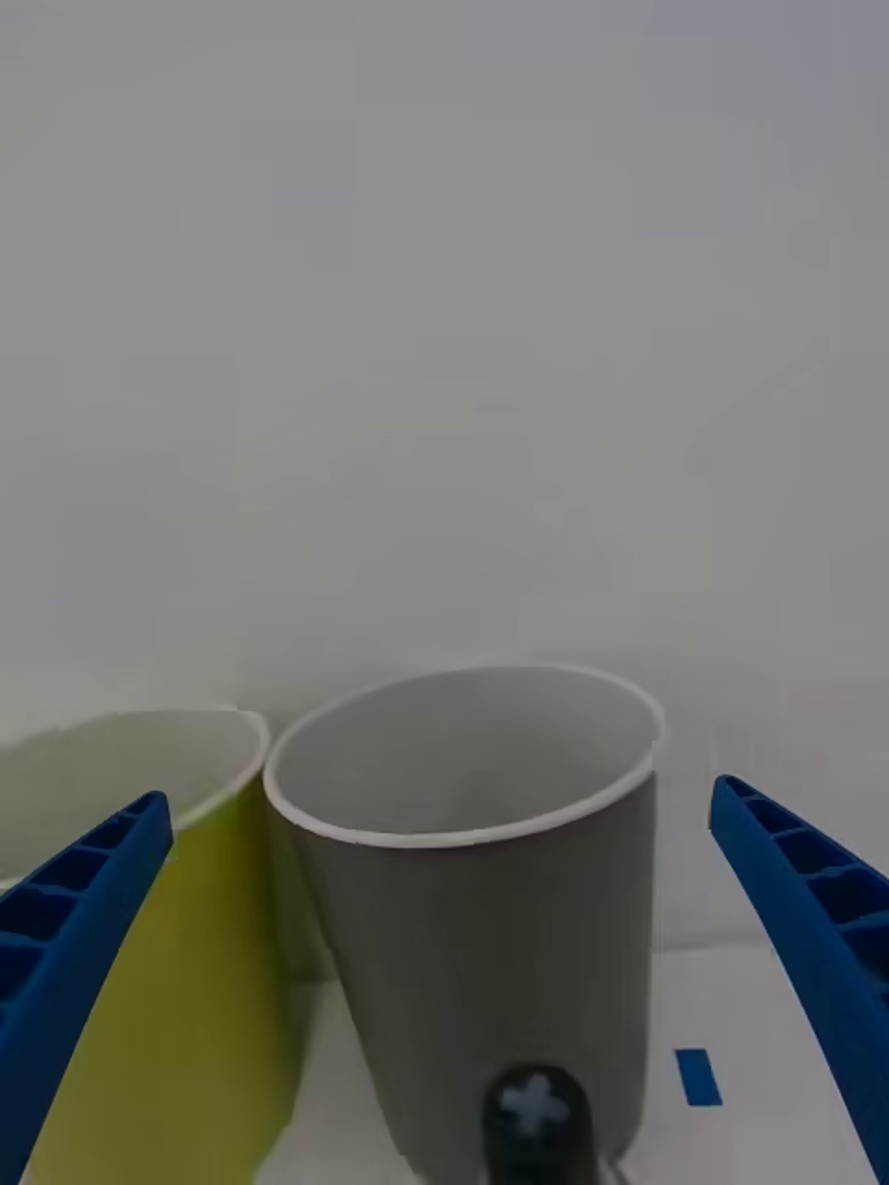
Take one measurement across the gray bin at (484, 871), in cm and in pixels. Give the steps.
True span ≈ 16.4 cm
Edge pixels: (321, 925), (651, 925)
Span in pixels = 651 − 321 = 330 px
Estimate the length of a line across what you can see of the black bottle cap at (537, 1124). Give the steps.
True span ≈ 2.9 cm
Edge pixels: (482, 1124), (591, 1124)
Span in pixels = 591 − 482 = 109 px
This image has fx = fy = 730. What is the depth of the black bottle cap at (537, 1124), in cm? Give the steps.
Distance from the camera = focal length × true span / span in pixels = 730 × 2.9 / 109 = 19.4 cm
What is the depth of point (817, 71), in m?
0.376
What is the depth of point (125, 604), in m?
0.451
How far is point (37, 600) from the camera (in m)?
0.451
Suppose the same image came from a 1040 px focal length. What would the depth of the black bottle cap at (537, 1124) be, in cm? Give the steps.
Distance from the camera = focal length × true span / span in pixels = 1040 × 2.9 / 109 = 27.7 cm
